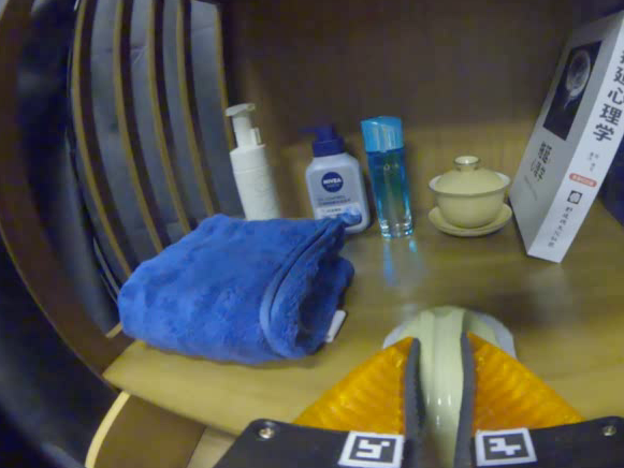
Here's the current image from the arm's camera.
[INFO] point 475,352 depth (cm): 11
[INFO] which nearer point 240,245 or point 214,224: point 240,245
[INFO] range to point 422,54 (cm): 34
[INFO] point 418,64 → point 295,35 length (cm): 17
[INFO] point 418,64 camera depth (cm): 35
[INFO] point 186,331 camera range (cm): 22
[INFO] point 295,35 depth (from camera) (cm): 38
